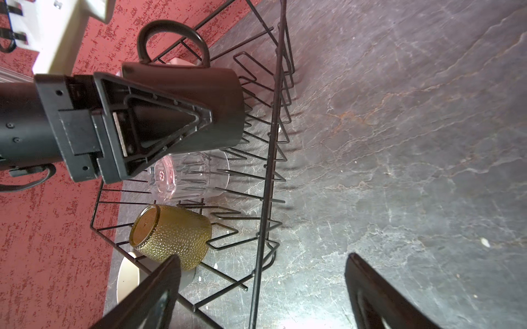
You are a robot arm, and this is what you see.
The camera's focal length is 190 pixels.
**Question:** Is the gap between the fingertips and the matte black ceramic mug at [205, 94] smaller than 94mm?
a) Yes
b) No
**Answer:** b

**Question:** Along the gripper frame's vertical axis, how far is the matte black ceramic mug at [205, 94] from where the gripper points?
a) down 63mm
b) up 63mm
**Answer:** b

